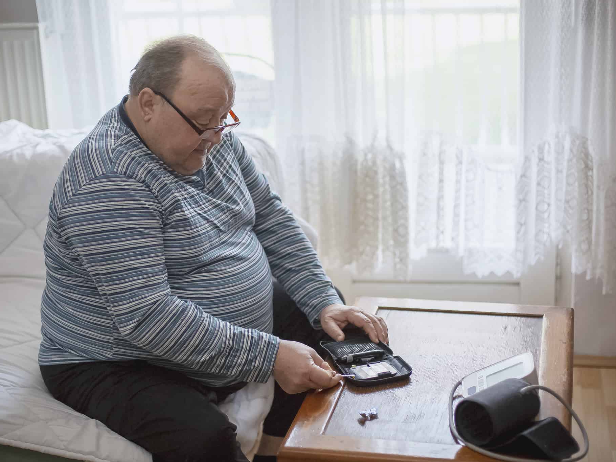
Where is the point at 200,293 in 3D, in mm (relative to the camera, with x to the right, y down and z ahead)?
(-197, 114, 1212)

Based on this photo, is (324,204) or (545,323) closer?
(545,323)

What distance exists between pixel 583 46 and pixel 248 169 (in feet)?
3.23

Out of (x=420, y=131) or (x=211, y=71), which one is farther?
(x=420, y=131)

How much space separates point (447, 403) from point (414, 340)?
0.25 meters

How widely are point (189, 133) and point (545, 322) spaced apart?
2.54 ft

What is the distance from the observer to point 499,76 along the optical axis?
185 centimetres

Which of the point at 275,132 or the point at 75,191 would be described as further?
the point at 275,132

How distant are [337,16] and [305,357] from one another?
111cm

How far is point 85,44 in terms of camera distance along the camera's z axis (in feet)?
6.72

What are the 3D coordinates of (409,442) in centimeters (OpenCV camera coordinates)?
(14, 30, 92)

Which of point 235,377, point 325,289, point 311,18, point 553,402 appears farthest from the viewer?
point 311,18

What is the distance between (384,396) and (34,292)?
0.95 meters

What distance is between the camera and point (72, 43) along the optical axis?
2044 mm

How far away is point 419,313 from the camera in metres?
1.39

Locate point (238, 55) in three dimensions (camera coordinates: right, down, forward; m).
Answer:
(-0.21, -0.54, 2.02)

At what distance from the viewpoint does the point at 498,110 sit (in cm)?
188

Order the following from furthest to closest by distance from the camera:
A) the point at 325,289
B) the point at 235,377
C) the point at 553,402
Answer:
the point at 325,289
the point at 235,377
the point at 553,402

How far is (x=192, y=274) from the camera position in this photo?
48.0 inches

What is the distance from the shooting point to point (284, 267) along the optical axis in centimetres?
147

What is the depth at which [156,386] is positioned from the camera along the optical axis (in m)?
1.14

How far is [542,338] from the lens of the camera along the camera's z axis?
1221 mm

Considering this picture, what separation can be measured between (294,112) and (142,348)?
3.27ft
